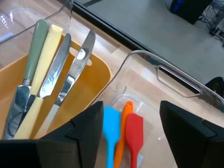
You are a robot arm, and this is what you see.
the knives @ 69,82 left-right offset ... Left by 84mm.
the orange tray @ 96,70 offset left or right ... Left by 50mm.
